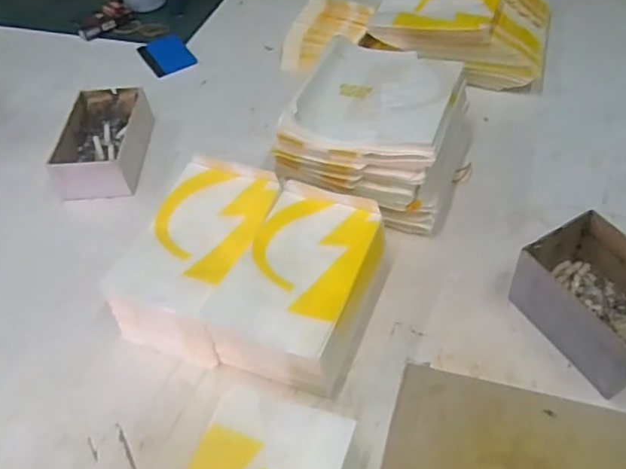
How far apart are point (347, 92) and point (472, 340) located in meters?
0.326

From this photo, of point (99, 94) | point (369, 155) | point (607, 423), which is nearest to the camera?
point (607, 423)

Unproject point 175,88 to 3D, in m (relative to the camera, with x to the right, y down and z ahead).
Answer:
(-0.214, -0.228, 0.905)

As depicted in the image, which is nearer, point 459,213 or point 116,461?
point 116,461

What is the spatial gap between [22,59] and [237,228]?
0.639 metres

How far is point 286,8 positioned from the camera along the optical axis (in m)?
1.040

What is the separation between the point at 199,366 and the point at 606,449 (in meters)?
0.383

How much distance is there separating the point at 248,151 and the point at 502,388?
17.64 inches

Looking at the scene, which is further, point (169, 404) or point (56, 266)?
point (56, 266)

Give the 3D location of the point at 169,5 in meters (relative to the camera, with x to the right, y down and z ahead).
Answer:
(-0.266, -0.426, 1.078)

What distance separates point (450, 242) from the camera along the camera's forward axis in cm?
65.4

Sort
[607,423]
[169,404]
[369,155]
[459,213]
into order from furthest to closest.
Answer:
[459,213] → [369,155] → [169,404] → [607,423]

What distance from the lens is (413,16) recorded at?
82.1 cm

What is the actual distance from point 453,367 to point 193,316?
0.252 m

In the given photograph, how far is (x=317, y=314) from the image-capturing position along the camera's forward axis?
51.8 cm

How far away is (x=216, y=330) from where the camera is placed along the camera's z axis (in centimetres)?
53.0

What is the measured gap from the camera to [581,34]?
2.899 ft

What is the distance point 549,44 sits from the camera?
89.2 centimetres

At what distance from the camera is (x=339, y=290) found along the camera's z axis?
0.534 m

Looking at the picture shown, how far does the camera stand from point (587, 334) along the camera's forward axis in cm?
50.7

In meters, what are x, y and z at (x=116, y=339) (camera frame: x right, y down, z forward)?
(-0.206, 0.111, 0.618)

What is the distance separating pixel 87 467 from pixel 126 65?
65.5 cm

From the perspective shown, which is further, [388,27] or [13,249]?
[388,27]
